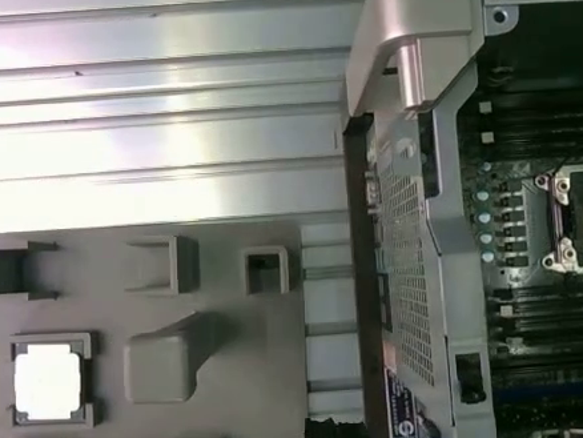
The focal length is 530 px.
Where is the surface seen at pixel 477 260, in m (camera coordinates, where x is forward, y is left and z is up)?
(0.205, -0.073, -0.016)

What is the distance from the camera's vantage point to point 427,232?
218 mm

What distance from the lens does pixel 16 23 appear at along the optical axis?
38.9 centimetres

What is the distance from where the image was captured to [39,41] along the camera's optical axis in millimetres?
388

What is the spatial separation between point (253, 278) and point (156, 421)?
4.81 inches

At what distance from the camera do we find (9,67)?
387 millimetres

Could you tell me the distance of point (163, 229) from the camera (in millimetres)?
373

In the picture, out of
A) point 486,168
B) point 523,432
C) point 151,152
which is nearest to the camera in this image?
point 523,432

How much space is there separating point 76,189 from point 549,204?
0.331 metres

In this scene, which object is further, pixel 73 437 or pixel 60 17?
pixel 60 17

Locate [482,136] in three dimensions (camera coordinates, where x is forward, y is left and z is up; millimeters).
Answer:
(348, -127, 55)

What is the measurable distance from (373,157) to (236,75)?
0.399 ft

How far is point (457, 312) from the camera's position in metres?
0.204

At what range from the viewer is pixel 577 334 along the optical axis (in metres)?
0.350

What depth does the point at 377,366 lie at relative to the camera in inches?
13.80

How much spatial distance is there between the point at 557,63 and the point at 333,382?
0.825 ft

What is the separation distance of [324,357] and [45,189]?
0.757 ft

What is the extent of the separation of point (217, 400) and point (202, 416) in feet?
0.049

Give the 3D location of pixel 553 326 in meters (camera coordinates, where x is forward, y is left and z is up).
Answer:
(0.350, -0.179, -0.074)

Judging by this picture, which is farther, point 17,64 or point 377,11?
point 17,64

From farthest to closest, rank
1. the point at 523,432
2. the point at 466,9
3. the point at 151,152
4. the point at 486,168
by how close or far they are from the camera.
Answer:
the point at 151,152 > the point at 486,168 > the point at 523,432 > the point at 466,9

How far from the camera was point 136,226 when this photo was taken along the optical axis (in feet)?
1.221

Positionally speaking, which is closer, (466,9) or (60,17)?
(466,9)
